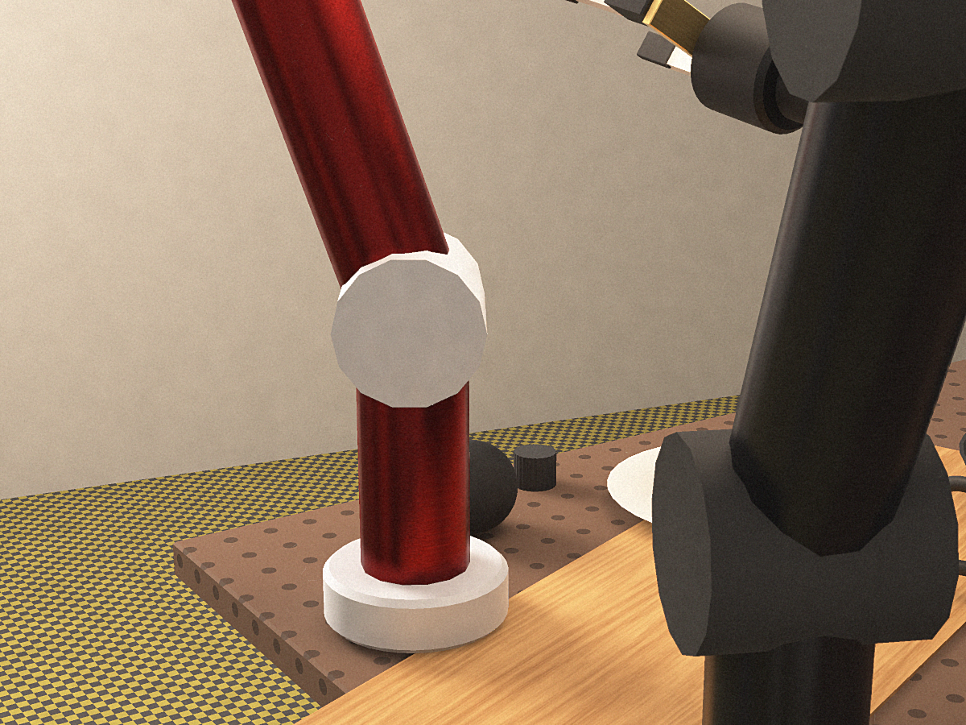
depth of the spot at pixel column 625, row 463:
120.2 cm
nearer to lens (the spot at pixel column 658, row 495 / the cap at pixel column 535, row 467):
the spot at pixel column 658, row 495
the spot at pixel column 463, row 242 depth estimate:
377.4 cm
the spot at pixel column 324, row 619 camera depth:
98.2 cm
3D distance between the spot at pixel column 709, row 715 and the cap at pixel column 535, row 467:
53.8 cm
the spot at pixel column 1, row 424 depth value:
345.0 cm
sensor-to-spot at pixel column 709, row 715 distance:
65.6 cm
